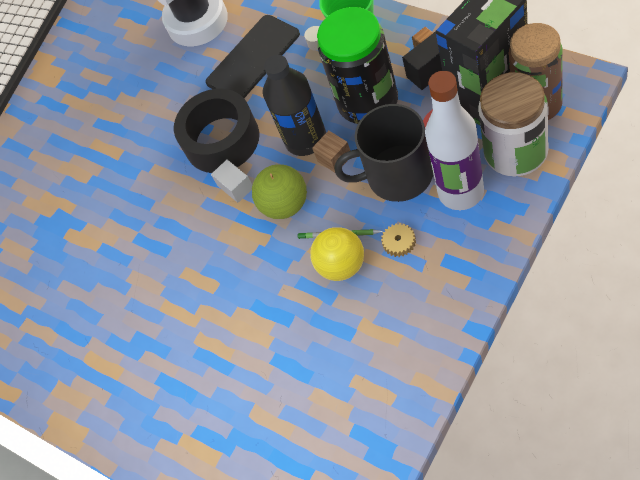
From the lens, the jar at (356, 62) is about 1.2 m away.
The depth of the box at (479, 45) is 1.2 m.
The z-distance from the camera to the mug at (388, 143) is 1.3 m.
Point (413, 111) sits 1.2 m from the camera.
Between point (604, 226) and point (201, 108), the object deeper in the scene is point (604, 226).
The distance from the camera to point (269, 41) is 1.4 m.
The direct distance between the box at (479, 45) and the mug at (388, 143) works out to 0.2 m.
